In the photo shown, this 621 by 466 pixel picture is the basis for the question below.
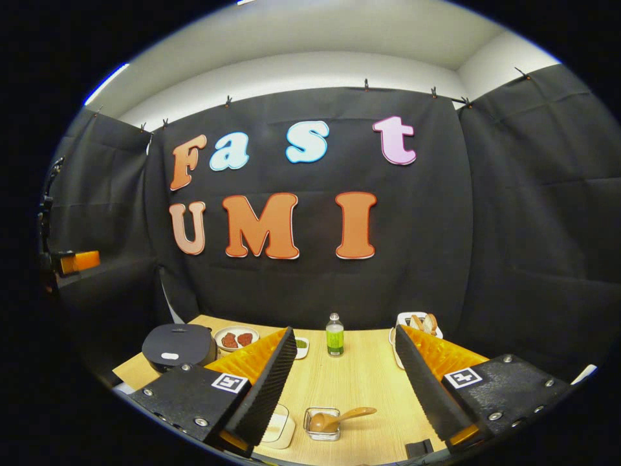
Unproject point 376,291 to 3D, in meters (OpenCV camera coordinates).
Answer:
(0.282, 0.293, 0.839)

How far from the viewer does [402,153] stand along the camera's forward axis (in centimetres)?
77.9

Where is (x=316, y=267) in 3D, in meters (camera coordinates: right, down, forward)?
(0.024, 0.168, 0.873)

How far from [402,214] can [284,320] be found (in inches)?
30.59

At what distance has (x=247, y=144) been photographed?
0.902 m

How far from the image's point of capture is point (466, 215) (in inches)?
29.07

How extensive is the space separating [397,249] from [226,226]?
0.790 meters

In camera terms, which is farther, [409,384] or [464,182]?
[464,182]

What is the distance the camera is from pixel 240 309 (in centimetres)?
97.2

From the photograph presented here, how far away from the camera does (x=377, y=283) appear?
32.92 inches

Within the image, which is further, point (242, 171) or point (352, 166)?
point (242, 171)

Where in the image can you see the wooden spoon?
(332,422)

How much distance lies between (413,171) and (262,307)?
1.004 metres

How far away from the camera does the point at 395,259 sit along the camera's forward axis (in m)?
0.815

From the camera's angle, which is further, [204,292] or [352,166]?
[204,292]

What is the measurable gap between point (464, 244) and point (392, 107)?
0.829 metres

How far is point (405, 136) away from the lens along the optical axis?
0.775 meters

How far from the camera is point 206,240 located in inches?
38.21
